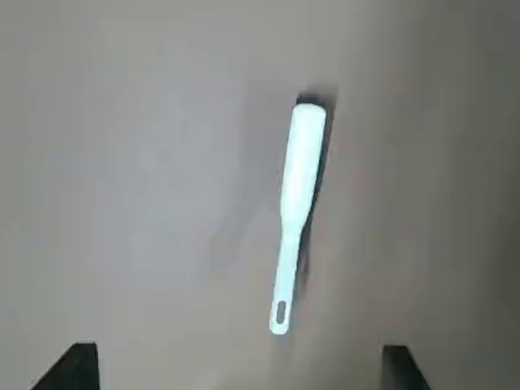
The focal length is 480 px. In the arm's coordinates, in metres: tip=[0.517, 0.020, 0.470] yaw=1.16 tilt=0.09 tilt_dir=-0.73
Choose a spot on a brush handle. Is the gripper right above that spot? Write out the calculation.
Brush handle: pixel (289, 239)
Going straight down, the gripper lands at: (279, 158)
Offset right in the image ≈ 0.014 m
Offset up in the image ≈ -0.090 m
Image right, in the arm's axes = (cos(yaw), sin(yaw)) = (cos(1.16), sin(1.16)) = (0.399, 0.917)
Image up, in the arm's axes = (-sin(yaw), cos(yaw)) = (-0.917, 0.399)
Move = offset right × image right + offset up × image up = 0.014 × (0.399, 0.917) + (-0.090) × (-0.917, 0.399) = (0.088, -0.023) m
Target = tip + move = (0.517, 0.020) + (0.088, -0.023) = (0.605, -0.003) m
Distance to move = √(0.088² + (-0.023)²) = 0.091 m
Lined up (within 0.02 m)? 0.091 ≥ 0.02, so no
